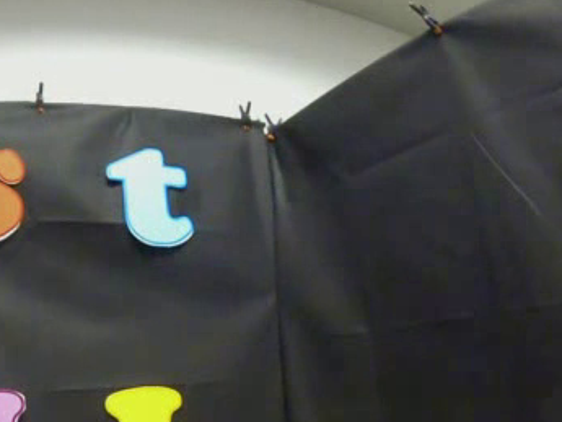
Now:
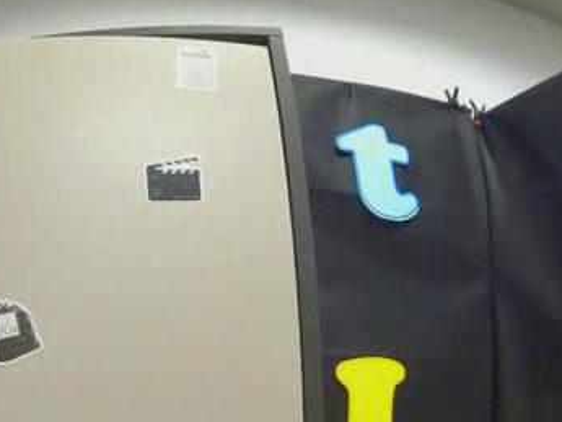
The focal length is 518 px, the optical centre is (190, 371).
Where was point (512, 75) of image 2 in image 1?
[316, 83]
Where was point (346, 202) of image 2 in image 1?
[113, 233]
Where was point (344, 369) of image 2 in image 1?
[114, 400]
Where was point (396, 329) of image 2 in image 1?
[173, 356]
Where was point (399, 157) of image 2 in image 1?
[176, 180]
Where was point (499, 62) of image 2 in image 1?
[309, 75]
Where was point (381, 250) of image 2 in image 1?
[157, 277]
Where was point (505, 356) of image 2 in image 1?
[295, 373]
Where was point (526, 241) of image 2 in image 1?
[312, 256]
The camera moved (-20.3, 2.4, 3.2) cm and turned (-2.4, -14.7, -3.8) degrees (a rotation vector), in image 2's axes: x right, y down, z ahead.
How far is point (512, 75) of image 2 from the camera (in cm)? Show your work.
Same point in image 1: (316, 83)
Lens distortion: too large to triangulate
Estimated depth ≈ 116.6 cm
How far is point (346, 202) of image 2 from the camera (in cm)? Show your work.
Same point in image 1: (113, 233)
Lens distortion: too large to triangulate
Estimated depth ≈ 104.7 cm
